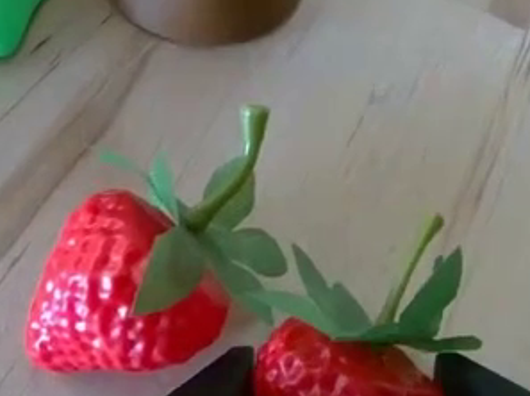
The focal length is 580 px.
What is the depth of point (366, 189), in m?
0.124
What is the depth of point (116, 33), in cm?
13.0
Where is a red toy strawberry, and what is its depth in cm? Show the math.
Position in the image: (145, 268)
Opposite edges: (124, 192), (209, 343)
Size in the image = sqrt((209 - 124)^2 + (343 - 192)^2) = 173 px
Physical size: about 2.6 cm
Depth = focal length * physical size / size in the image = 580 * 2.6 / 173 = 8.7 cm
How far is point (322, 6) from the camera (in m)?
0.141
